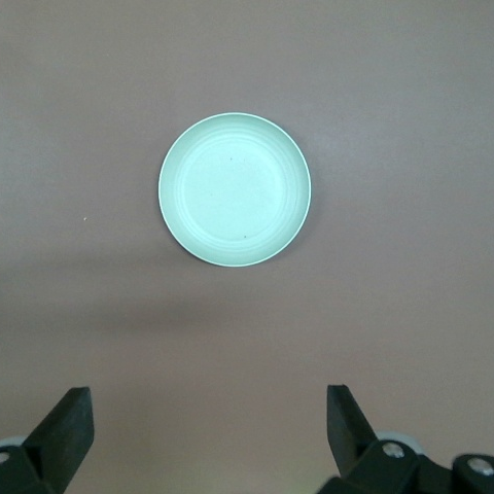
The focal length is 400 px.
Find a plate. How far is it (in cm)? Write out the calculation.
Pixel: (235, 184)
Edges: (234, 113), (234, 266)
Size in the image = 266 - 113 = 153 px
Real size ~ 22.4 cm
Depth = focal length * real size / size in the image = 400 * 22.4 / 153 = 58.6 cm
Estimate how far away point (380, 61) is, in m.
0.58
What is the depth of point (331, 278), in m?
0.62
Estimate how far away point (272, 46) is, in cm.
57.9
